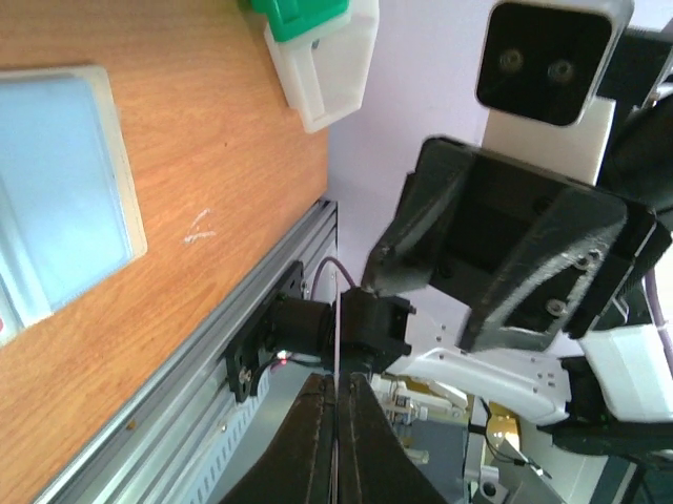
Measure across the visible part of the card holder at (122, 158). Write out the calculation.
Actual size ≈ 10.8 cm
Edge pixels: (73, 67), (73, 299)
Size in the image = 299 − 67 = 232 px
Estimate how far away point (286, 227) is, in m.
0.503
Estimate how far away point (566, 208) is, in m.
0.144
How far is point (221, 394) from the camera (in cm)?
37.7
